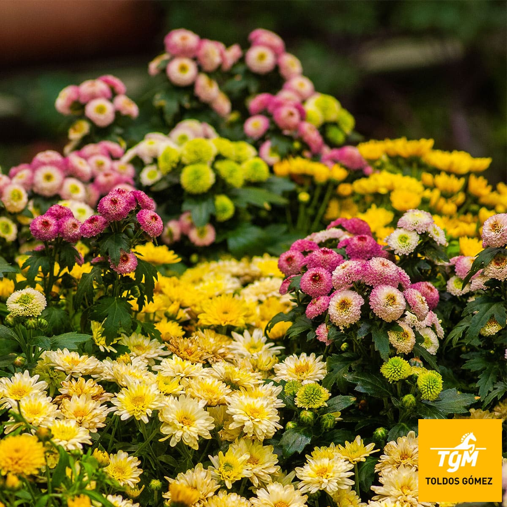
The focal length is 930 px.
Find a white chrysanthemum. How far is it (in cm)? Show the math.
Position in the image: (324, 475)
Edges: (297, 477), (353, 472)
Size in the image = sqrt((353 - 297)^2 + (477 - 472)^2) = 56 px
Physical size ≈ 5.1 cm
Distance from the camera = focal length * physical size / size in the image = 930 * 5.1 / 56 = 84.7 cm
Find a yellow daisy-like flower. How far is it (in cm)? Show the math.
Position in the image: (223, 312)
Edges: (198, 314), (246, 311)
Size in the image = sqrt((246 - 198)^2 + (314 - 311)^2) = 48 px
Physical size ≈ 5.4 cm
Distance from the camera = focal length * physical size / size in the image = 930 * 5.4 / 48 = 104.6 cm
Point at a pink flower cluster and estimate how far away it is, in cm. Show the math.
Position in the image: (355, 282)
Edges: (288, 250), (440, 328)
Size in the image = sqrt((440 - 288)^2 + (328 - 250)^2) = 171 px
Physical size ≈ 17.3 cm
Distance from the camera = focal length * physical size / size in the image = 930 * 17.3 / 171 = 94.1 cm
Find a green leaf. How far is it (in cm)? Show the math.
Position in the image: (112, 316)
Edges: (103, 296), (119, 333)
Size in the image = sqrt((119 - 103)^2 + (333 - 296)^2) = 40 px
Physical size ≈ 4.2 cm
Distance from the camera = focal length * physical size / size in the image = 930 * 4.2 / 40 = 97.7 cm
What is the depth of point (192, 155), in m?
1.317
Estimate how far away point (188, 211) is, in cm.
135.4
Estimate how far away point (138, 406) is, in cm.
84.7
